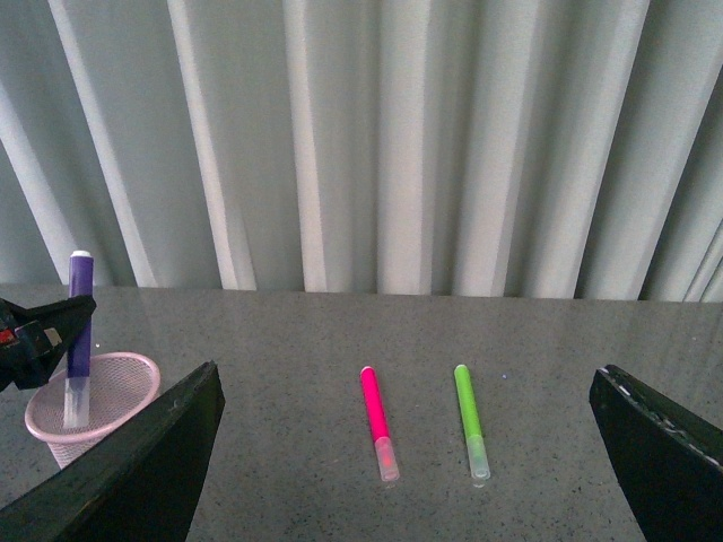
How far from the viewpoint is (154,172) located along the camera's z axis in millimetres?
598

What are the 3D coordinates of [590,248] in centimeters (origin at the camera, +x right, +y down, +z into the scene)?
(32.2, -3.9, 63.3)

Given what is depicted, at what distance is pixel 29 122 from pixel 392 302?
51.1cm

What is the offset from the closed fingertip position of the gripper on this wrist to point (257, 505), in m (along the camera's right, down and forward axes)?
(-0.094, 0.165, 0.265)

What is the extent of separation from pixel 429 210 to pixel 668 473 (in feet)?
1.73

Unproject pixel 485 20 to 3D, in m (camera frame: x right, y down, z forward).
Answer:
(0.136, -0.283, 0.494)

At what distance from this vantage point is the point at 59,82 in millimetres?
556

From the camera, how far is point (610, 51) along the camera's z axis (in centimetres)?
47.3

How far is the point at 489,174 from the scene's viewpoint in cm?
56.4

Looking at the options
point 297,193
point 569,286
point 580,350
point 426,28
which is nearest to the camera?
point 426,28

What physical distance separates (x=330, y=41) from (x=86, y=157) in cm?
37.4

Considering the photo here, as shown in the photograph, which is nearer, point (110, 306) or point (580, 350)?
point (580, 350)

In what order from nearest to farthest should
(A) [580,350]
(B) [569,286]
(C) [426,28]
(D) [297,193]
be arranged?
(C) [426,28], (A) [580,350], (D) [297,193], (B) [569,286]

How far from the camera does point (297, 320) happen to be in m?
0.60

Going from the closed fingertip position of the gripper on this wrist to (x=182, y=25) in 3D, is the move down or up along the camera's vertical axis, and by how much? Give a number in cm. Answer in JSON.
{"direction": "up", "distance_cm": 28.7}

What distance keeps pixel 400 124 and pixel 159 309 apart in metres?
0.41

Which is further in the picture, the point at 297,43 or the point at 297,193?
the point at 297,193

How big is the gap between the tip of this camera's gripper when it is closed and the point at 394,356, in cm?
43.4

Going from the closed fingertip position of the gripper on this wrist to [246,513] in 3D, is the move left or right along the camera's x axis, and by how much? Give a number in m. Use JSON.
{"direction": "left", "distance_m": 0.101}

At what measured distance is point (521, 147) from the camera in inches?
21.04

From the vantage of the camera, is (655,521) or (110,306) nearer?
(655,521)

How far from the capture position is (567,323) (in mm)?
585

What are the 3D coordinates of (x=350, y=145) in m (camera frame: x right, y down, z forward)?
(-0.015, -0.170, 0.581)

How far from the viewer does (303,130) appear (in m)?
0.54

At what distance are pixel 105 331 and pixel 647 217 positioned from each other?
28.13 inches

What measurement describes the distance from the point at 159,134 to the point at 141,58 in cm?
9.2

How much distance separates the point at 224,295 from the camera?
2.153ft
